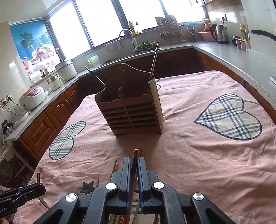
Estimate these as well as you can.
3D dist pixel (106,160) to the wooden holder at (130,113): 0.13 meters.
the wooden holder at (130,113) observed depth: 0.32 meters.
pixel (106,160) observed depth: 0.31 meters.
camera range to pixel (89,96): 0.75 meters.
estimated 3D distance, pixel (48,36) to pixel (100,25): 1.06 meters.
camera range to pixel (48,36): 1.73 meters.
